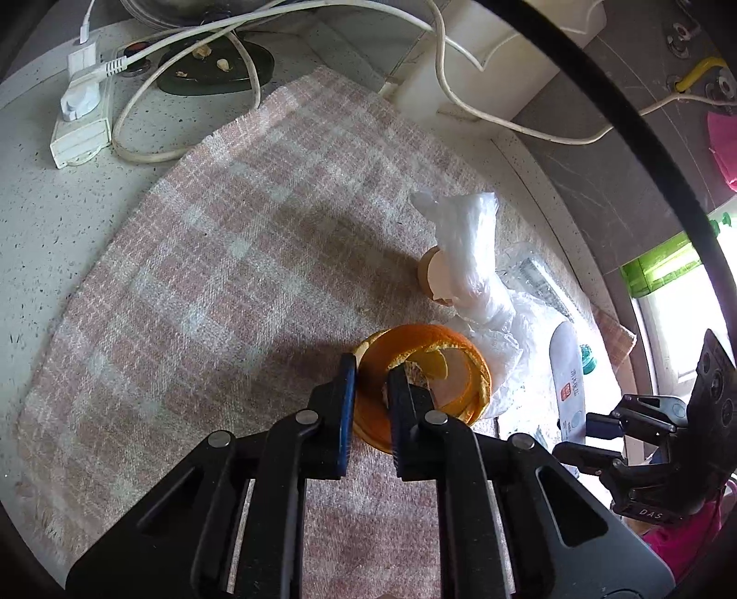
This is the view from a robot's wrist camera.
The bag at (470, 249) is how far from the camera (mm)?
Somewhere near 147mm.

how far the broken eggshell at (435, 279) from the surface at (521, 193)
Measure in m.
That's roughly 0.345m.

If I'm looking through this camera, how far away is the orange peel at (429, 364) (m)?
0.127m, roughly.

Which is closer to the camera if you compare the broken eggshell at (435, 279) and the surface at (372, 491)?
Pretty sure it's the surface at (372, 491).

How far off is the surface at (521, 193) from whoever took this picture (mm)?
It's 395mm away.

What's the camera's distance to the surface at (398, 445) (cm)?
The camera is 7.0cm from the surface at (398, 445).

